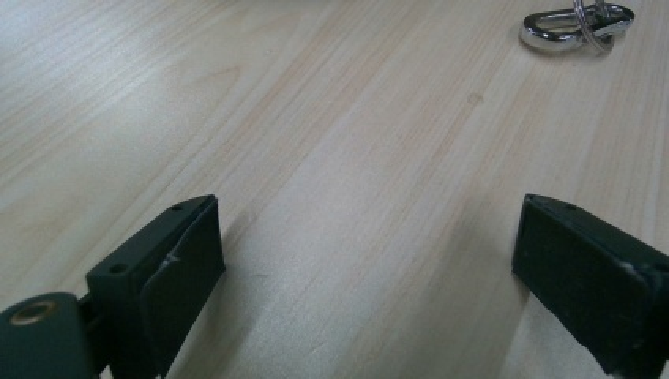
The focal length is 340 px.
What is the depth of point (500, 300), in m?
0.095
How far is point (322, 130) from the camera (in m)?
0.124
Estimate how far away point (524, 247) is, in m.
0.084
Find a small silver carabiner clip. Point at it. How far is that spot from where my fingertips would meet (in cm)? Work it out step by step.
Where the fingertips would meet: at (365, 209), depth ≈ 11.2 cm
Small silver carabiner clip: at (559, 30), depth ≈ 13.8 cm
Forward = object depth - fingertip depth = 13.8 - 11.2 = 2.6 cm
Right of the fingertips ≈ 8.2 cm
Down from the fingertips ≈ -7.1 cm
Straight-line distance = √(forward² + right² + down²) = √(2.6² + 8.2² + (-7.1)²) = 11.2 cm
